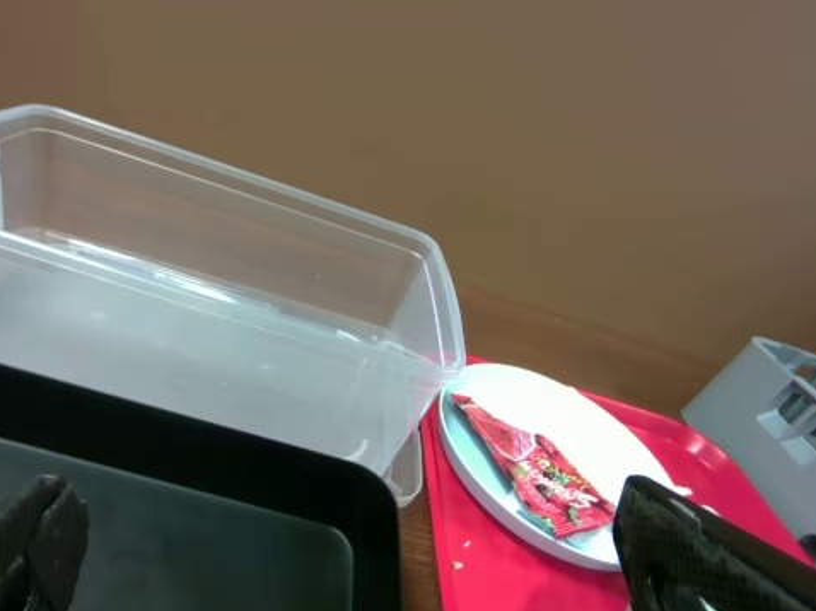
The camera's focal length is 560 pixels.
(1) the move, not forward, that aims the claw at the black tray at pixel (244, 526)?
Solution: left: 2.1in, down: 6.0in
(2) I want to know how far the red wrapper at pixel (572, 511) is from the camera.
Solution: 13.0in
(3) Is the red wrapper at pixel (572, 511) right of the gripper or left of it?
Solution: right
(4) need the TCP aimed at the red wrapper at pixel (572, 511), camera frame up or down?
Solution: down
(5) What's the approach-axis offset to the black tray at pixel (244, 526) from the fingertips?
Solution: 5.2in
